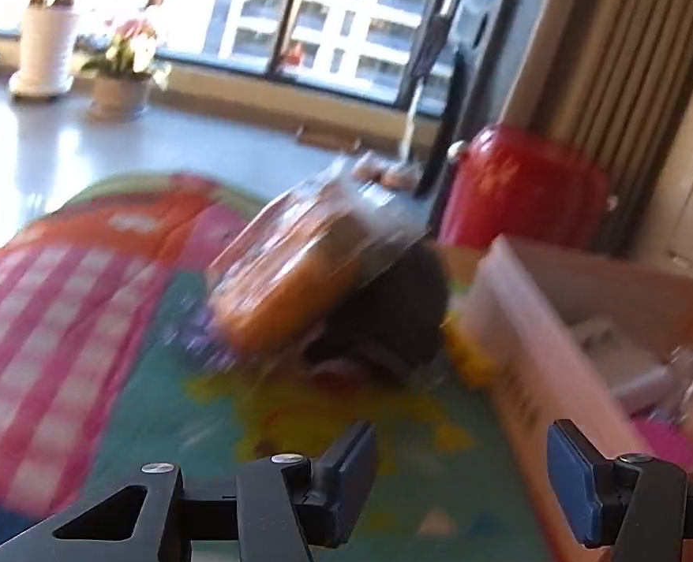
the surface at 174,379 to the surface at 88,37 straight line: 2593 mm
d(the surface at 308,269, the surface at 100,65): 2420 mm
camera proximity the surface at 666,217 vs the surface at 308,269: the surface at 308,269
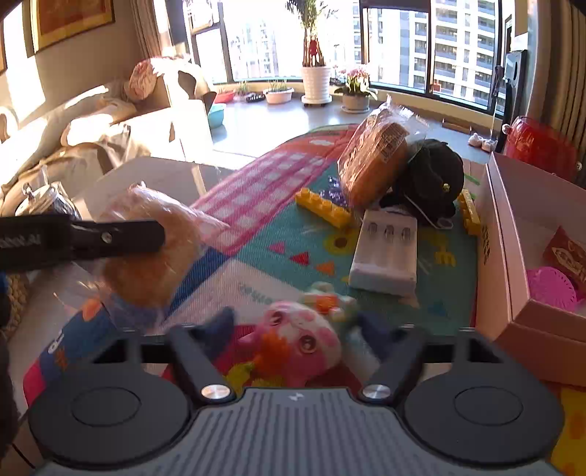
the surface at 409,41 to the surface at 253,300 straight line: 2759 mm
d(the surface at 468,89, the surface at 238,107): 2340 mm
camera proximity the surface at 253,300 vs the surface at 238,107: the surface at 253,300
